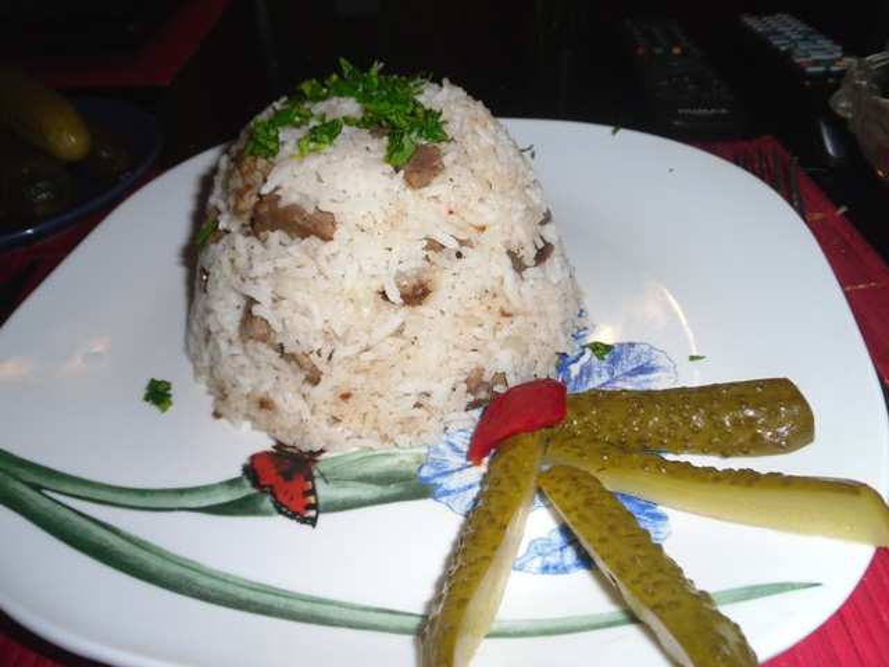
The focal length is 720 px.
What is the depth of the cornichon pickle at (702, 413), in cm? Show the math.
Endpoints: (559, 431), (813, 413)
Real size ≈ 7.4 cm
Size in the image = sqrt((813 - 559)^2 + (431 - 413)^2) = 255 px
Depth = focal length * real size / size in the image = 720 * 7.4 / 255 = 20.9 cm
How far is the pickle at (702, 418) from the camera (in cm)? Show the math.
Endpoints: (559, 431), (813, 413)
Real size ≈ 7.4 cm
Size in the image = sqrt((813 - 559)^2 + (431 - 413)^2) = 255 px
Depth = focal length * real size / size in the image = 720 * 7.4 / 255 = 20.9 cm
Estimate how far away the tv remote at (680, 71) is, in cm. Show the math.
Endpoints: (651, 17), (711, 137)
Real size ≈ 8.3 cm
Size in the image = sqrt((711 - 651)^2 + (137 - 17)^2) = 134 px
Depth = focal length * real size / size in the image = 720 * 8.3 / 134 = 44.6 cm
